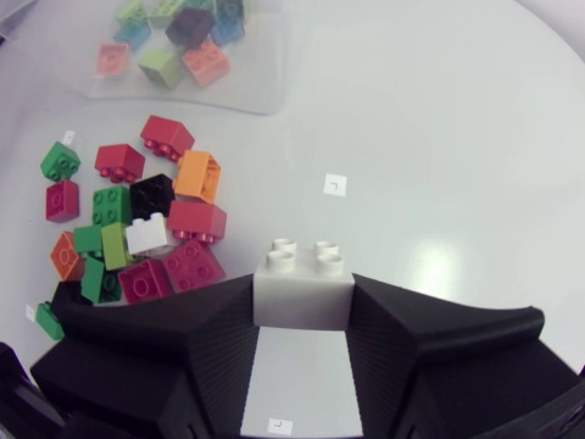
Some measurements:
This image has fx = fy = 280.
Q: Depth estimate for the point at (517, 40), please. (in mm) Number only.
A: 237
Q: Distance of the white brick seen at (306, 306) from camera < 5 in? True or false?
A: true
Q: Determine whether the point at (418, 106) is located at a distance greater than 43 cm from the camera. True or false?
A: false
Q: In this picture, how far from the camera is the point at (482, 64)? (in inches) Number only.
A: 8.9
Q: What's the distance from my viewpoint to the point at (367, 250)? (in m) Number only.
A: 0.195
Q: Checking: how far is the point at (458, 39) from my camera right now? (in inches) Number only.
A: 9.1
